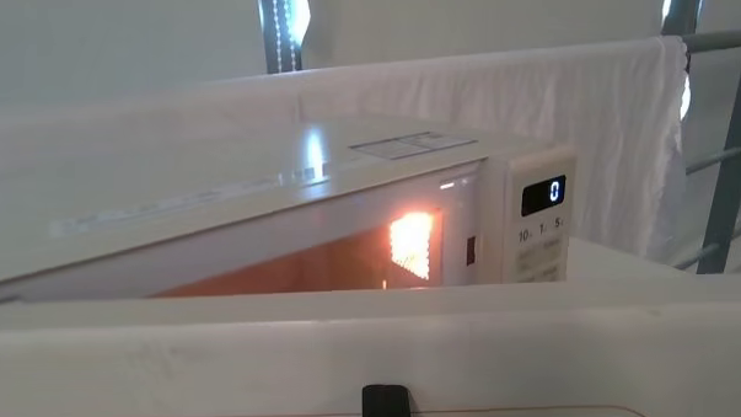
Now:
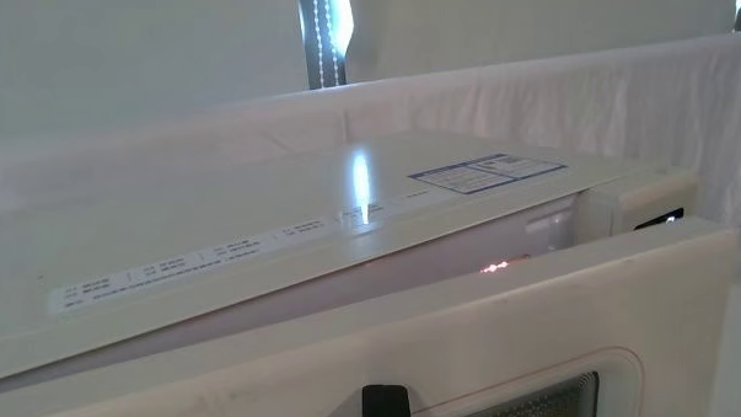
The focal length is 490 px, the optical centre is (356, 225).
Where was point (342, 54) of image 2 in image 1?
[298, 43]
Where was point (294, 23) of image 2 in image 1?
[254, 14]
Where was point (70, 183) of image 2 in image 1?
[44, 151]
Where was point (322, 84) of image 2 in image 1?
[280, 69]
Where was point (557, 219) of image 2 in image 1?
[464, 180]
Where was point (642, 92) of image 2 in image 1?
[569, 88]
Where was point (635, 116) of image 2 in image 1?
[563, 109]
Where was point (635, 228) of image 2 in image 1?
[524, 190]
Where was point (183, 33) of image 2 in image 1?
[147, 18]
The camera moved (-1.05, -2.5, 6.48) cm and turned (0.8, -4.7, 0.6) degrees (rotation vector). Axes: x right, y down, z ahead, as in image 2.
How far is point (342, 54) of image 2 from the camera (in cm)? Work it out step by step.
In image 1: (298, 43)
Lens distortion: small
Without the rotation = (298, 43) rotated by (-0.8, 4.7, -0.6) degrees = (337, 52)
Shift in x = 337 - 342 = -5 px, too small to triangulate
Depth by eye ≈ 79.4 cm
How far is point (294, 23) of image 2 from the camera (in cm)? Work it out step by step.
In image 1: (254, 14)
Lens distortion: small
Without the rotation = (254, 14) rotated by (-0.8, 4.7, -0.6) degrees = (294, 26)
Shift in y = 26 - 23 = 3 px, too small to triangulate
Depth by eye ≈ 75.0 cm
